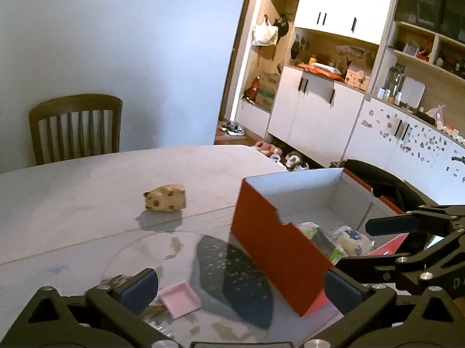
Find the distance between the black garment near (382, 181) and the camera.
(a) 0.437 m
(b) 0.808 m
(b) 0.808 m
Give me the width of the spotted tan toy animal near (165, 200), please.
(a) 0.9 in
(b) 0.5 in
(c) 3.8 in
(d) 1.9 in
(d) 1.9 in
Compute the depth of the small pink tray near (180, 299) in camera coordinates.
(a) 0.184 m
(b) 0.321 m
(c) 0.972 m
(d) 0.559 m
(b) 0.321 m
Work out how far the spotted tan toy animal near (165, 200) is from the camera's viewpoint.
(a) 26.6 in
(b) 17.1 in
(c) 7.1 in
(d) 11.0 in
(b) 17.1 in
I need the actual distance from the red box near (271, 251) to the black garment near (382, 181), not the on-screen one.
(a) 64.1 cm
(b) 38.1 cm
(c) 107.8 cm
(a) 64.1 cm
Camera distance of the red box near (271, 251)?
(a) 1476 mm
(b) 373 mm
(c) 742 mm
(b) 373 mm
